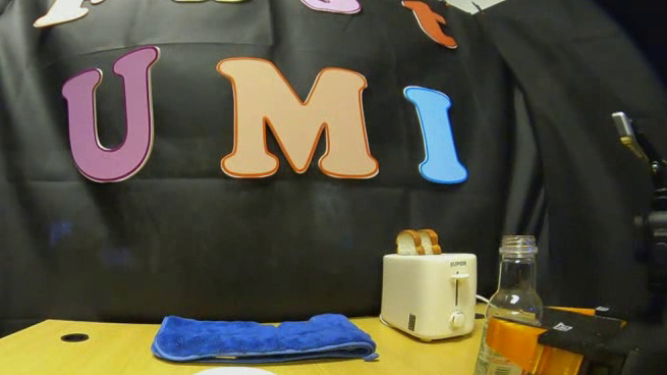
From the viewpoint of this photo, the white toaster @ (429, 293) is 19.3 inches away.
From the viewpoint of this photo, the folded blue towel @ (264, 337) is 15.5 inches away.
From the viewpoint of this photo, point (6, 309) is 14.4 inches away.
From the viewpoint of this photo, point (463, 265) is 19.3 inches away.
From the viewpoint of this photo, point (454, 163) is 30.8 inches away.
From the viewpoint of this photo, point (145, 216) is 21.7 inches away.
